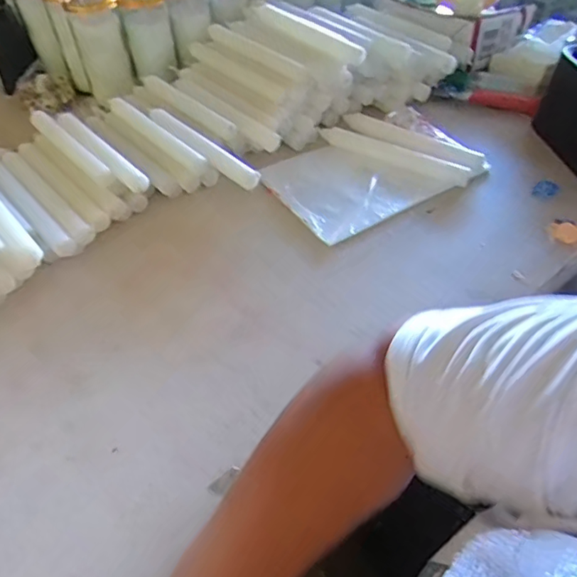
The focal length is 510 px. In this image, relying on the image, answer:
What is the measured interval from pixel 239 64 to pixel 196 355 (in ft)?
1.45

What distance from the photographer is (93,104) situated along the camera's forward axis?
762mm

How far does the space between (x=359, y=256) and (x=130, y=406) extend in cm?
27.0

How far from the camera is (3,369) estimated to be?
0.47 m

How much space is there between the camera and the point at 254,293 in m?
0.52

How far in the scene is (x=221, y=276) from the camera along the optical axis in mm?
528

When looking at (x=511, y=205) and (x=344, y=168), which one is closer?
(x=511, y=205)

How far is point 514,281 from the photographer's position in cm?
52.6

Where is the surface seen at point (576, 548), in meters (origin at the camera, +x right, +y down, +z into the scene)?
(0.109, 0.099, 0.194)

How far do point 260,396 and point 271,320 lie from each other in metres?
0.08

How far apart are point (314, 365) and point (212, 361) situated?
0.09 metres

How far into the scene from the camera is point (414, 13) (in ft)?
2.95

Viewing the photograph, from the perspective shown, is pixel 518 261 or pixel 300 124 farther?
pixel 300 124

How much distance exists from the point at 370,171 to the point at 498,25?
1.274 feet

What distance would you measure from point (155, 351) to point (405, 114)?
480mm

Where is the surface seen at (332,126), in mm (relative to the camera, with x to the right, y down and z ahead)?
(62, -226, 713)

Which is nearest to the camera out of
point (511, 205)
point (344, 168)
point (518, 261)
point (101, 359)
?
point (101, 359)

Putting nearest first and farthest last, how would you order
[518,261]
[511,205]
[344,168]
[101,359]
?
[101,359]
[518,261]
[511,205]
[344,168]

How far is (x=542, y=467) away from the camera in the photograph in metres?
0.23

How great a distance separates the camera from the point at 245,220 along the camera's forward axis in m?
0.58

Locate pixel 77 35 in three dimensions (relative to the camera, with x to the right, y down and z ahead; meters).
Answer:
(-0.303, -0.363, 0.732)

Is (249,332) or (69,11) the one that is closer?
(249,332)

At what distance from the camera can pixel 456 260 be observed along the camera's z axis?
1.777ft
